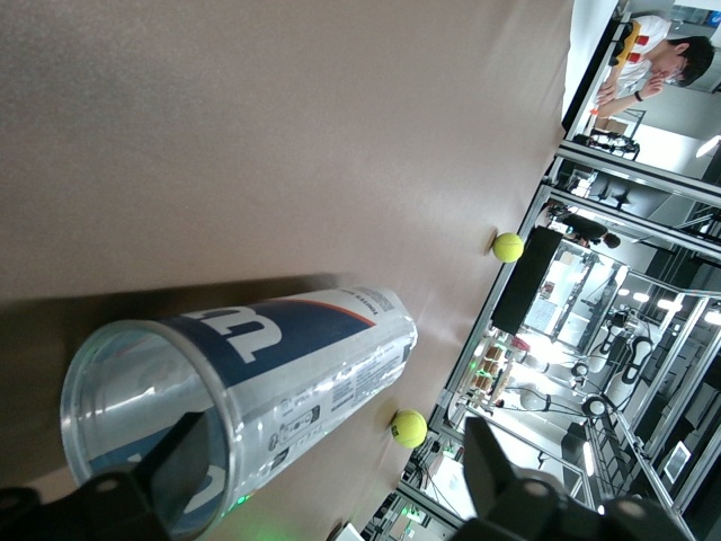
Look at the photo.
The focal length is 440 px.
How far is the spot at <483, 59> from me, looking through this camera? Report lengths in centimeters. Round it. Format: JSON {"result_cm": 39}
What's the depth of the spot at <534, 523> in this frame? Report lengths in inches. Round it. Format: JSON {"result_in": 4}
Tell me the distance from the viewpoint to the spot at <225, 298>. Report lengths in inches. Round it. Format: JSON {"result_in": 8}
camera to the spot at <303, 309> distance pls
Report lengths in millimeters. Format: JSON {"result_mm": 201}
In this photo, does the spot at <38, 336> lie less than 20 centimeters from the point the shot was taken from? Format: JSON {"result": true}
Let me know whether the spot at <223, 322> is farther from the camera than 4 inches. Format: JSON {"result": true}
